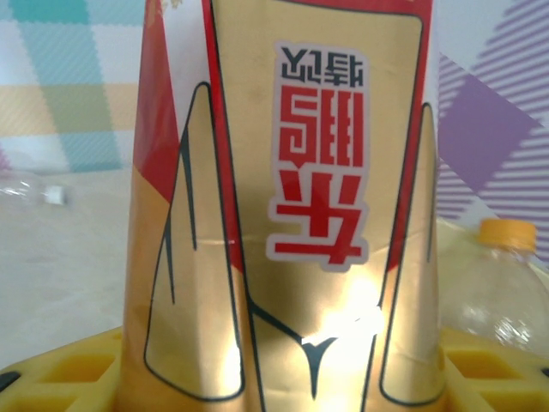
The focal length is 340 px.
Estimate depth: the orange cap. [inches]
8.0 inches

need width of the orange cap
[inches]
0.6 inches

